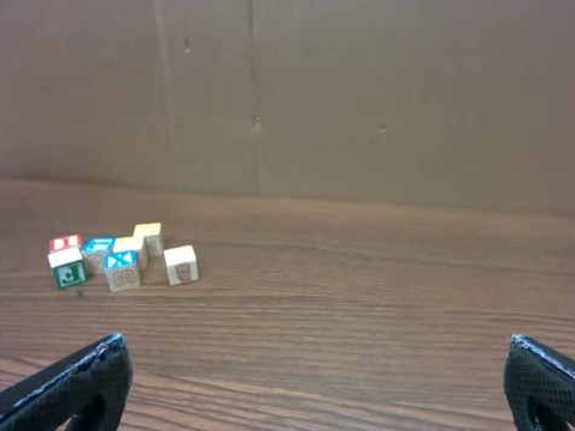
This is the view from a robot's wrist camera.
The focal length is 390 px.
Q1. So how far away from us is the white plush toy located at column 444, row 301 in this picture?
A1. White plush toy not visible

